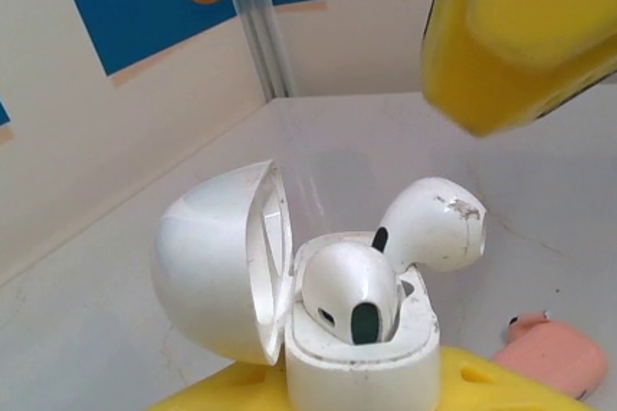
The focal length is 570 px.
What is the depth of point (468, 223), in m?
0.09
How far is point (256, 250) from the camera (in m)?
0.08
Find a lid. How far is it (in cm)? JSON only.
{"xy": [222, 246], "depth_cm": 7.7}
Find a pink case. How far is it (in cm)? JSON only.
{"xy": [548, 352], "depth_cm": 28.8}
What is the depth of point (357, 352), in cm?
7.3
